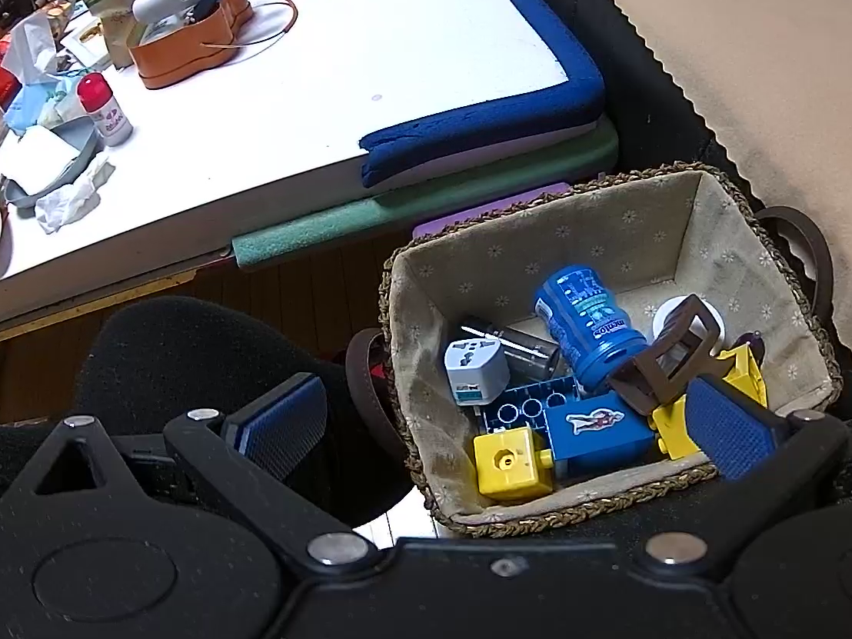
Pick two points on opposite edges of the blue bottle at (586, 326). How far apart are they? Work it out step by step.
Physical size ≈ 4.3 cm
Edges: (559, 347), (616, 304)
Size in the image = sqrt((616 - 559)^2 + (347 - 304)^2) = 71 px
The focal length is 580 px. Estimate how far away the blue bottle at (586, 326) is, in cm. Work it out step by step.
Distance from the camera = focal length * physical size / size in the image = 580 * 4.3 / 71 = 35.1 cm
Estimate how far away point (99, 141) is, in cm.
51.0
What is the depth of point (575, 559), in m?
0.06
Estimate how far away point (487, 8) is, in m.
0.58
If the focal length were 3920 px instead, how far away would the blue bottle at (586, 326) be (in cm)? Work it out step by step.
Distance from the camera = focal length * physical size / size in the image = 3920 * 4.3 / 71 = 237.4 cm
